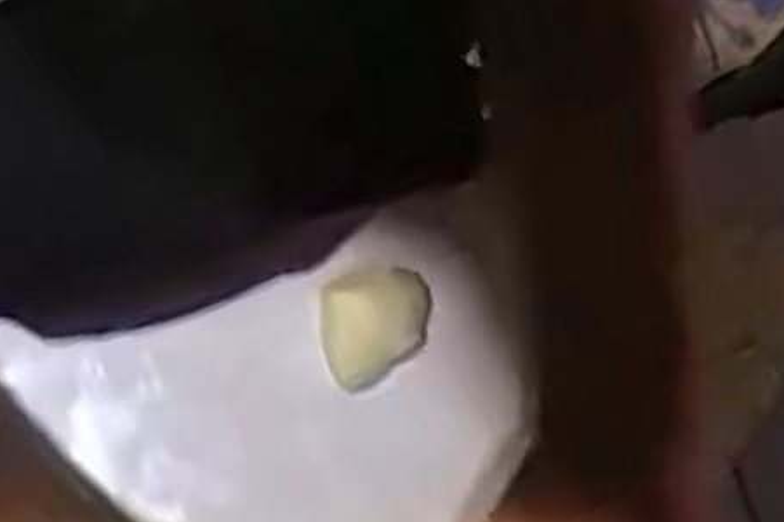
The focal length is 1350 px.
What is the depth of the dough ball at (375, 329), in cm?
55.3
